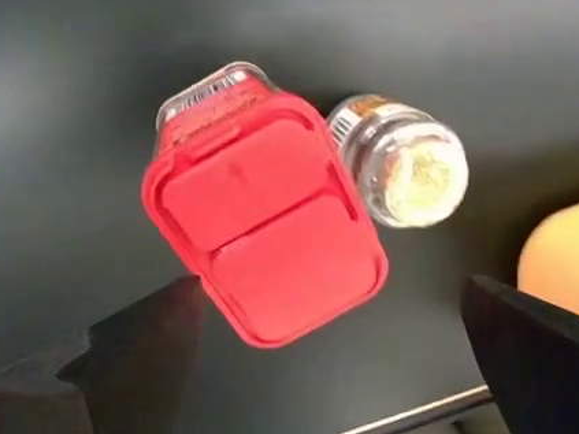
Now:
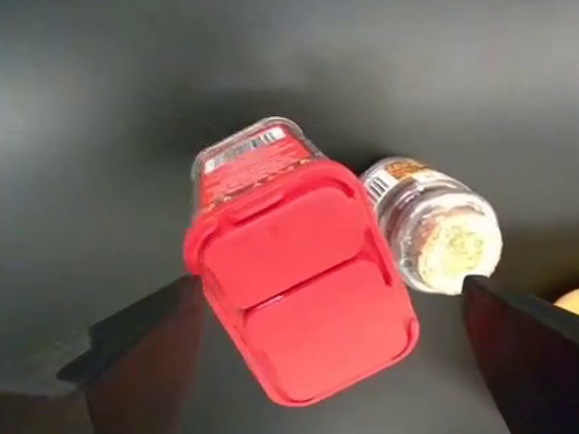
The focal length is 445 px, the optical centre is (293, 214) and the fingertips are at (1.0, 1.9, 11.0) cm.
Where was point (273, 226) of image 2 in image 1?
[231, 163]
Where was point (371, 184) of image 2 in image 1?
[336, 124]
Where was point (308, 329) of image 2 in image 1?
[276, 269]
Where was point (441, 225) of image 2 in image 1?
[404, 156]
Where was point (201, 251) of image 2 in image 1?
[159, 192]
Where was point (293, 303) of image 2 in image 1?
[259, 243]
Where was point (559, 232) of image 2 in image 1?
[533, 157]
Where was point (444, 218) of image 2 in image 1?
[407, 149]
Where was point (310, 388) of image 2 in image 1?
[282, 328]
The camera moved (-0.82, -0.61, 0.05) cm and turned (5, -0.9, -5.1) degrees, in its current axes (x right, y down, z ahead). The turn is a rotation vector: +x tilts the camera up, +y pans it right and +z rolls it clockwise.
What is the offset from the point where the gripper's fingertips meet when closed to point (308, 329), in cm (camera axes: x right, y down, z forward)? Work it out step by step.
Match in image 1: (276, 269)
Lens distortion: small
With the camera's turn undone = (276, 269) rotated by (-5, 0.9, 5.1) degrees = (276, 307)
Parallax in x = 276 - 308 = -32 px
Pixels from centre = 276 - 293 = -17 px
Depth = (focal length · move right - pixels from centre · move ahead) / parallax = (445 · (-0.82) - (-17) · 0.05) / (-32) = (-364.9 - (-0.85)) / (-32) = -364.05 / (-32) = 11.4 cm
Right of the camera = (x - centre x) · depth / focal length = (308 - 293) · 11.4 / 445 = 0.4 cm
Down from the camera = (y - centre y) · depth / focal length = (329 - 214) · 11.4 / 445 = 2.9 cm
From the fingertips = (right, down, depth) - fingertips = (0.4, 2.9, 11.4) - (1.0, 1.9, 11.0) = (-0.6, 1.0, 0.4) cm
Is that point where the fingertips would close? maybe
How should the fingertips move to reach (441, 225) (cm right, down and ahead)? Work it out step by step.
Match in image 1: (404, 156)
Lens distortion: small
With the camera's turn undone = (404, 156) rotated by (-5, 0.9, 5.1) degrees = (414, 205)
Parallax in x = 414 - 441 = -27 px
Pixels from centre = 414 - 293 = 121 px
Depth = (focal length · move right - pixels from centre · move ahead) / parallax = (445 · (-0.82) - 121 · 0.05) / (-27) = (-364.9 - 6.05) / (-27) = -370.95 / (-27) = 13.7 cm
Right of the camera = (x - centre x) · depth / focal length = (441 - 293) · 13.7 / 445 = 4.6 cm
Down from the camera = (y - centre y) · depth / focal length = (225 - 214) · 13.7 / 445 = 0.3 cm
From the fingertips = (right, down, depth) - fingertips = (4.6, 0.3, 13.7) - (1.0, 1.9, 11.0) = (3.6, -1.6, 2.7) cm
Is that point where the fingertips would close? no
